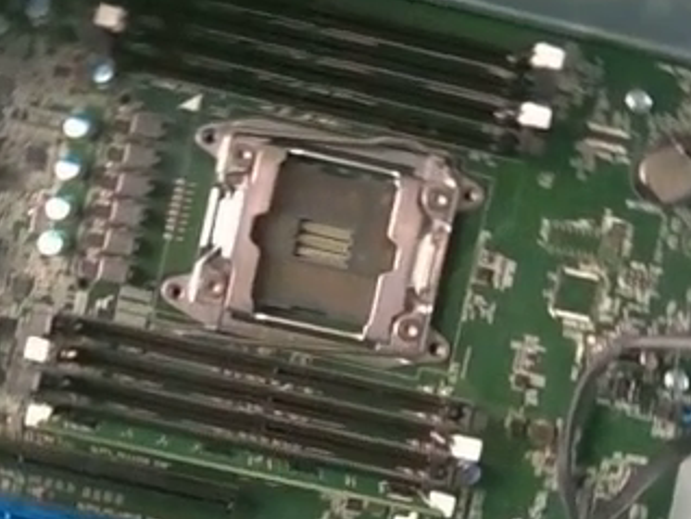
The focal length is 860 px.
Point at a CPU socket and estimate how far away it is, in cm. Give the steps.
Pixel: (329, 226)
Endpoints: (207, 217), (441, 266)
Size in the image = sqrt((441 - 207)^2 + (266 - 217)^2) = 239 px
True size ≈ 8.4 cm
Distance = focal length * true size / size in the image = 860 * 8.4 / 239 = 30.2 cm
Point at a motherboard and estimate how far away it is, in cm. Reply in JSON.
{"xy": [266, 252], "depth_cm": 30.3}
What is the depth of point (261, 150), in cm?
29.9
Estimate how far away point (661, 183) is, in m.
0.303
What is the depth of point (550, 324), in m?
0.308
